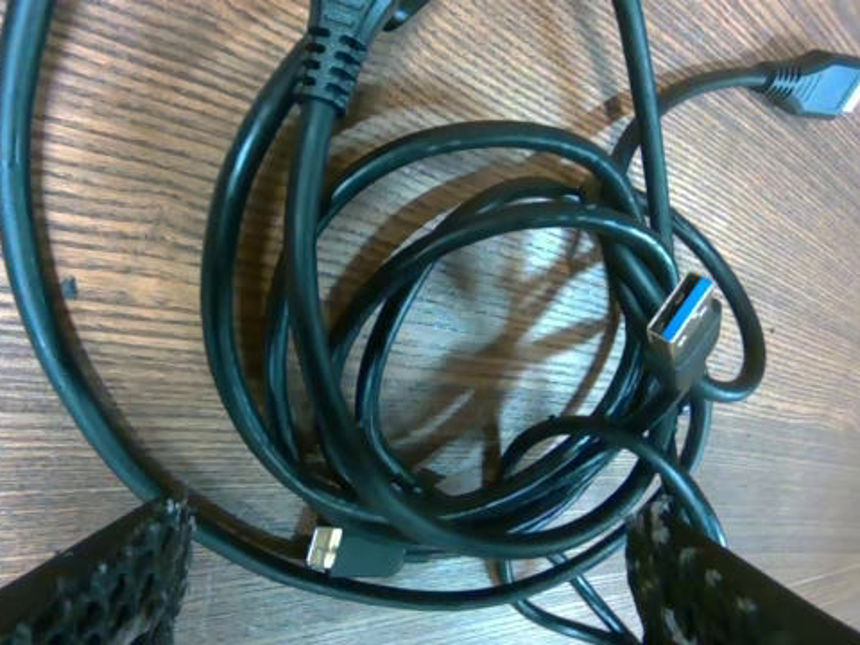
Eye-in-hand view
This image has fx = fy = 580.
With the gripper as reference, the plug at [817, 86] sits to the right.
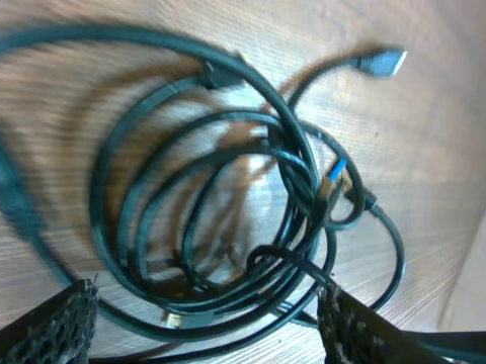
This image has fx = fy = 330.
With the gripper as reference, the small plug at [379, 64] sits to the right.
